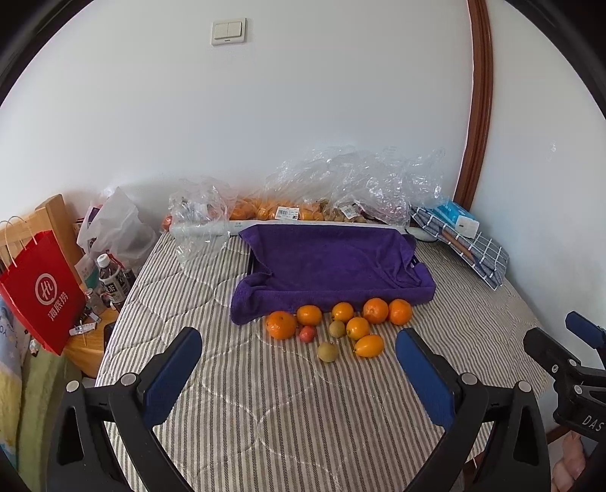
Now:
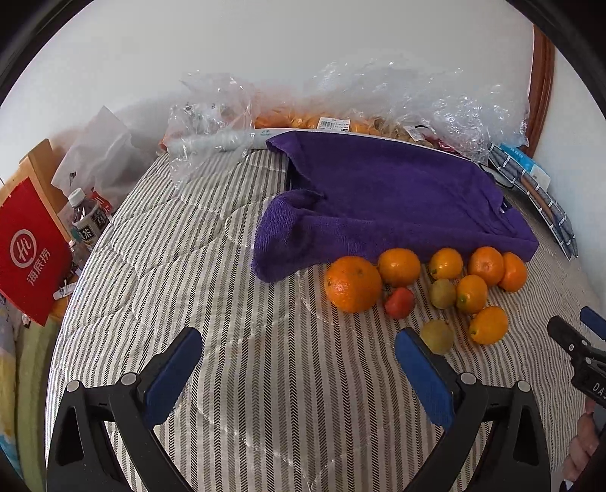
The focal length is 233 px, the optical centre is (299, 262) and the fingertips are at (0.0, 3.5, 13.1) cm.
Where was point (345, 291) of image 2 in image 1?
[275, 328]
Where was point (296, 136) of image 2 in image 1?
[258, 229]
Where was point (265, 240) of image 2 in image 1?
[235, 303]
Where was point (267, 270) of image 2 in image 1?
[238, 319]
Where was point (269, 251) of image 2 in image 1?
[238, 309]
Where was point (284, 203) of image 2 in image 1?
[245, 284]
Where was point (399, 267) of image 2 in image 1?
[308, 315]
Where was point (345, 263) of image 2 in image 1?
[275, 314]
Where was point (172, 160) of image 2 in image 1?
[175, 242]
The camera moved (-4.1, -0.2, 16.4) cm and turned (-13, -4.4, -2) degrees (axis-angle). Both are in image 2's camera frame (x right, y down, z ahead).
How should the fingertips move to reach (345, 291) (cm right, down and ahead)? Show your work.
Same point in image 1: (275, 328)
Lens distortion: small
Corrected for the turn = (275, 328) rotated by (13, 4.4, 2) degrees = (292, 273)
Parallax in x = 292 - 345 = -53 px
Pixels from centre = 292 - 299 = -7 px
Depth = (focal length · move right - pixels from centre · move ahead) / parallax = (233 · (-4.1) - (-7) · 16.4) / (-53) = (-955.3 - (-114.8)) / (-53) = -840.5 / (-53) = 15.9 cm
Right of the camera = (x - centre x) · depth / focal length = (345 - 299) · 15.9 / 233 = 3.1 cm
Down from the camera = (y - centre y) · depth / focal length = (291 - 262) · 15.9 / 233 = 2.0 cm
Offset = (right, down, depth) - fingertips = (3.1, 2.0, 15.9) - (0.0, 3.5, 13.1) = (3.1, -1.5, 2.8) cm
Between the fingers? no
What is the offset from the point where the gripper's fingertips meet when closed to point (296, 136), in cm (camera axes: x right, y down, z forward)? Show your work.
Same point in image 1: (258, 229)
Lens distortion: too large to triangulate
Depth by eye ≈ 28.8 cm
Right of the camera ≈ -0.4 cm
Down from the camera ≈ -17.5 cm
Offset = (right, down, depth) - fingertips = (-0.4, -17.5, 28.8) - (0.0, 3.5, 13.1) = (-0.4, -21.0, 15.7) cm
Between the fingers? no
